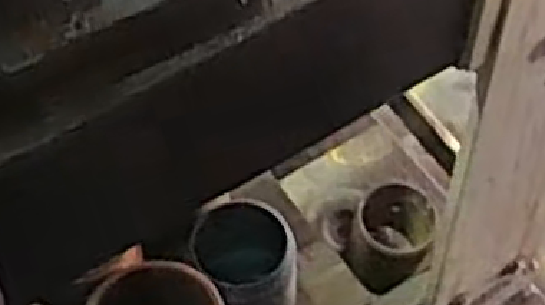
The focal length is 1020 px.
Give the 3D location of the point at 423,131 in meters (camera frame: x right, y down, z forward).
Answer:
(0.156, -0.022, 1.045)

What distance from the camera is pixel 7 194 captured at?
0.84m

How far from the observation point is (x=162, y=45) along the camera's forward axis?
486 mm

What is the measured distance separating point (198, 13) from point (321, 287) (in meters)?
0.50

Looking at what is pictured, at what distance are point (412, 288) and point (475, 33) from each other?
38.1 cm

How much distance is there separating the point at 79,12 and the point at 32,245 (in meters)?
0.44

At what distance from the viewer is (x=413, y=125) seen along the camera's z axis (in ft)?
3.45

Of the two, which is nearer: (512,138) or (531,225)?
(512,138)

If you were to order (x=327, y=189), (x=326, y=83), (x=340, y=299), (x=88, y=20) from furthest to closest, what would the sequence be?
(x=327, y=189) → (x=340, y=299) → (x=326, y=83) → (x=88, y=20)

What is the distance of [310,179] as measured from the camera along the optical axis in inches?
44.05

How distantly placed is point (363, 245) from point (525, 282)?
6.81 inches

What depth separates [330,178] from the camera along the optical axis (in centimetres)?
111.6

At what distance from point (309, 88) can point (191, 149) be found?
113 millimetres

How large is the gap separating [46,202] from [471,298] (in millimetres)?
403

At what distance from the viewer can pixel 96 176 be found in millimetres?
852

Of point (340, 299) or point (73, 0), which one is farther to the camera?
point (340, 299)

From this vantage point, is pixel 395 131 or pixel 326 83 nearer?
pixel 326 83

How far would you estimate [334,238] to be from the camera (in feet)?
3.50

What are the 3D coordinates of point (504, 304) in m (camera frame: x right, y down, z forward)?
(0.237, 0.156, 1.029)

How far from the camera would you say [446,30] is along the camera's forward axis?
0.62 m

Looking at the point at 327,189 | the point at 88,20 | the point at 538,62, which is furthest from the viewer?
the point at 327,189

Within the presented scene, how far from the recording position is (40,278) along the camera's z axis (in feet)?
2.79

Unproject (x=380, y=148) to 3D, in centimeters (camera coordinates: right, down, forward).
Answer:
(12.1, -0.5, 113.2)
